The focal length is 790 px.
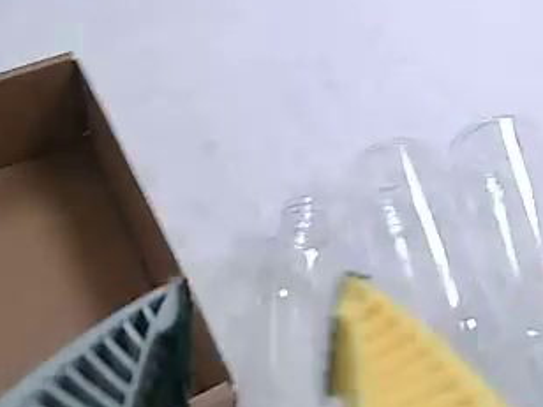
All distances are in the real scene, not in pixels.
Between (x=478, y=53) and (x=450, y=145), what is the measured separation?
0.06 m

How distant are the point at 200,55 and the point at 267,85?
0.119ft

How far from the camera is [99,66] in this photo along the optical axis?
1.207ft

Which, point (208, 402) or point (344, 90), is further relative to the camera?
point (344, 90)

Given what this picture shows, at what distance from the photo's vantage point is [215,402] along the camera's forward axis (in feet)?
0.78

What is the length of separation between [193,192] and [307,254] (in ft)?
0.18

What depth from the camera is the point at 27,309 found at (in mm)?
303

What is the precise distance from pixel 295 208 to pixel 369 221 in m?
0.03

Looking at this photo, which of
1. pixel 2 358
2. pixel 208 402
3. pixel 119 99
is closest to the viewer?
pixel 208 402

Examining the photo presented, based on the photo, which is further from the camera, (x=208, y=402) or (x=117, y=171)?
(x=117, y=171)

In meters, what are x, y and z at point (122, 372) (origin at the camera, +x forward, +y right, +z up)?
(0.105, -0.019, -0.022)

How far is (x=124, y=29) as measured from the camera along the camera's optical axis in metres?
0.38

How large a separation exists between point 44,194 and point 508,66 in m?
0.22

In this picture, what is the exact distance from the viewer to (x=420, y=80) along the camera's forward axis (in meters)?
0.38

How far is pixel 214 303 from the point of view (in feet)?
1.02

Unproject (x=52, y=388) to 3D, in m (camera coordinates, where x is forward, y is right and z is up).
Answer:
(0.098, -0.027, -0.022)

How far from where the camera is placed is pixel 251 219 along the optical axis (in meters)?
0.33

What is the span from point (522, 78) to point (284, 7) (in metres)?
0.12

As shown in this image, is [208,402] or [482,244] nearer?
[208,402]

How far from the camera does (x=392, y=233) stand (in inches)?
12.99

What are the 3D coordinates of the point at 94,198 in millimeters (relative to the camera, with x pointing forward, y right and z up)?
(328, -73, 2)

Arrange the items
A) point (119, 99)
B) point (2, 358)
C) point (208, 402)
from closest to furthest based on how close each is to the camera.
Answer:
1. point (208, 402)
2. point (2, 358)
3. point (119, 99)

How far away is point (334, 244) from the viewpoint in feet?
1.07
